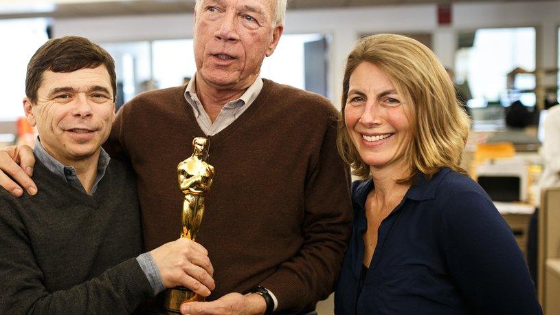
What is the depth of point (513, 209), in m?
3.723
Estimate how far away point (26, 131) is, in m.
5.229
